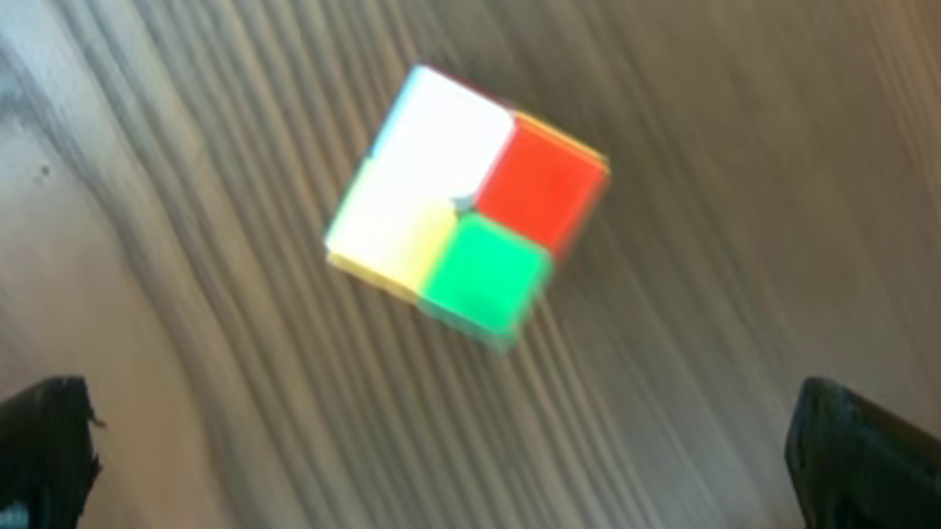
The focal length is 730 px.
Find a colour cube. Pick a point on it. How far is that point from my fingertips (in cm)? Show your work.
Where the fingertips would meet: pixel (437, 414), depth: about 9.5 cm
Colour cube: pixel (471, 198), depth: about 16.9 cm
Forward = object depth - fingertip depth = 16.9 - 9.5 = 7.4 cm
Right of the fingertips: about 0.7 cm
Down from the fingertips: about -2.4 cm
Straight-line distance = sqrt(forward^2 + right^2 + down^2) = sqrt(7.4^2 + 0.7^2 + (-2.4)^2) = 7.8 cm
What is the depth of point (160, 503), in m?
0.23
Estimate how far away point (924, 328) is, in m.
0.23
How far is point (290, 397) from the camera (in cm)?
22.8
